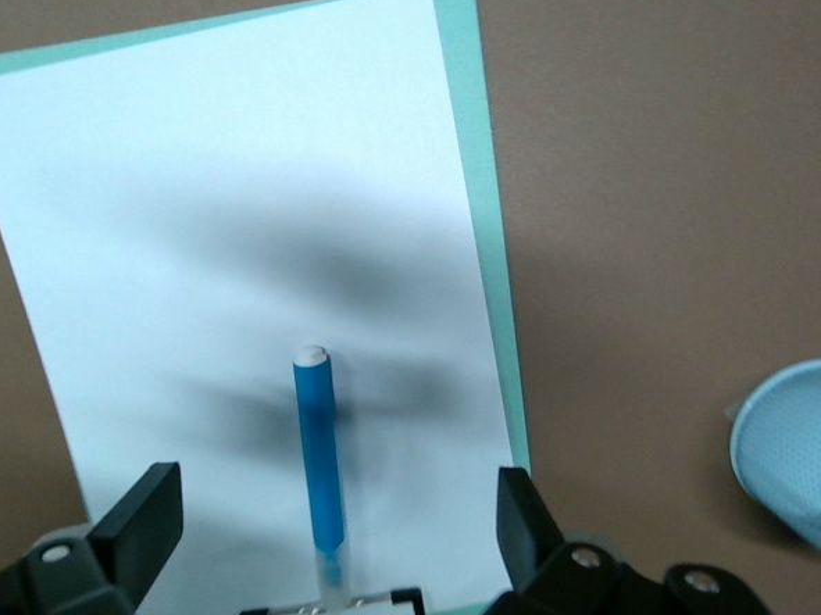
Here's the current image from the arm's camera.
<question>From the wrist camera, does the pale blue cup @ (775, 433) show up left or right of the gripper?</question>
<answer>From what I can see, right.</answer>
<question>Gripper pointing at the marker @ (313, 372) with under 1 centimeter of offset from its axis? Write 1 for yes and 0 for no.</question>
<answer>0</answer>
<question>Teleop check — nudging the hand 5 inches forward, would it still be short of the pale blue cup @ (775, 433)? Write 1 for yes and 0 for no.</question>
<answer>0</answer>
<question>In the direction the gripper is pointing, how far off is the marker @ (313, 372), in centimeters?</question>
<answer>I'd say 8.1 centimeters.</answer>
